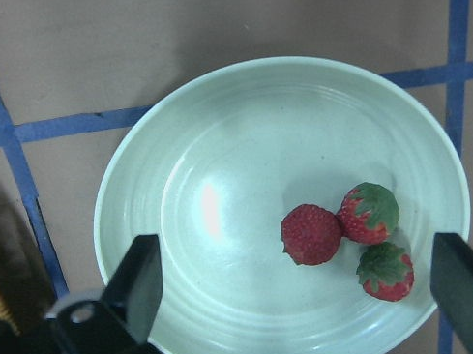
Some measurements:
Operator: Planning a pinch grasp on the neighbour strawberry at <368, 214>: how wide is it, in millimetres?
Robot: About 29 millimetres across.
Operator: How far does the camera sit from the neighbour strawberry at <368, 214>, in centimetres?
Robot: Roughly 22.9 centimetres.
